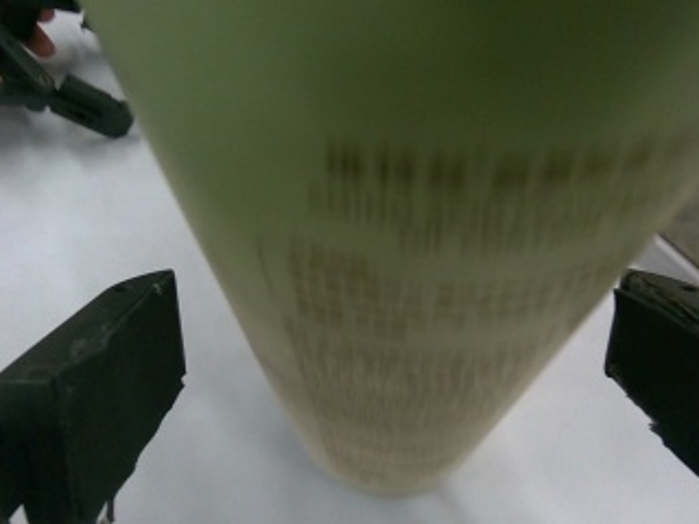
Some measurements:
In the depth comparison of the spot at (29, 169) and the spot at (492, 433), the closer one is the spot at (492, 433).
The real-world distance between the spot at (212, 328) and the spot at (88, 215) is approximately 10.1 cm.
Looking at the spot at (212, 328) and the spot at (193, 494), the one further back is the spot at (212, 328).
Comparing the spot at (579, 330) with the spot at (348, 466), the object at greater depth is the spot at (579, 330).
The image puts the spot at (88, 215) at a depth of 24.8 cm.
